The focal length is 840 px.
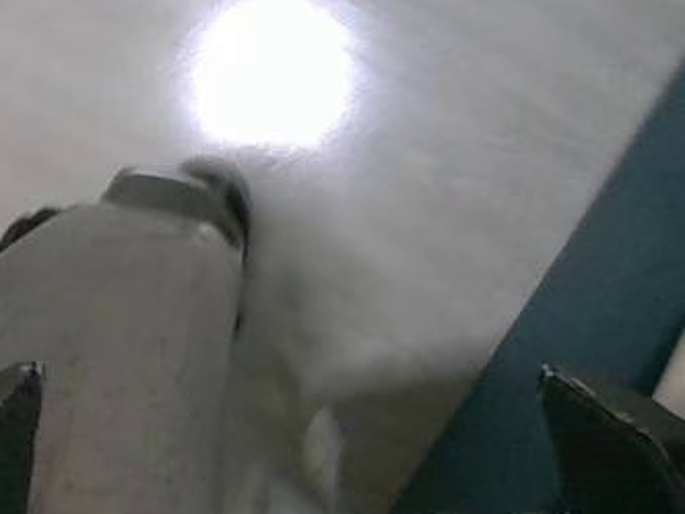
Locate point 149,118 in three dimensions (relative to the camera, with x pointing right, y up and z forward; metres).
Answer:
(-0.139, 0.099, 0.592)

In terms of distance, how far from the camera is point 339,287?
0.618m

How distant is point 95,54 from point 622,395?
21.51 inches

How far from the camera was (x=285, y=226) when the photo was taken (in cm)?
60.9

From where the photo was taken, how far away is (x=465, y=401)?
630 millimetres

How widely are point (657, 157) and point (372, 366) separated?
246 mm

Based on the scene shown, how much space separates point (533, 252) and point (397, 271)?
0.096 metres

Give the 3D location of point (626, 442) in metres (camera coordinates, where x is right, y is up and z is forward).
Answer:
(0.030, -0.020, 0.094)

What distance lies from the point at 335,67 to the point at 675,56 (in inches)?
9.20

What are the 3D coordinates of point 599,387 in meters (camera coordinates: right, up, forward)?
(0.031, -0.016, 0.108)

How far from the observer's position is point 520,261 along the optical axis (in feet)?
2.029

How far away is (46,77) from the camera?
1.909ft

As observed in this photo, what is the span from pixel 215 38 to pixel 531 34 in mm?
222

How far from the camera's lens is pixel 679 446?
0.092 m

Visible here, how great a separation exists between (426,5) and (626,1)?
0.137 m

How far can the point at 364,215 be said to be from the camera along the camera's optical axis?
2.019 feet

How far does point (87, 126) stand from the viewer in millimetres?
588

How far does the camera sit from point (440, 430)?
630mm
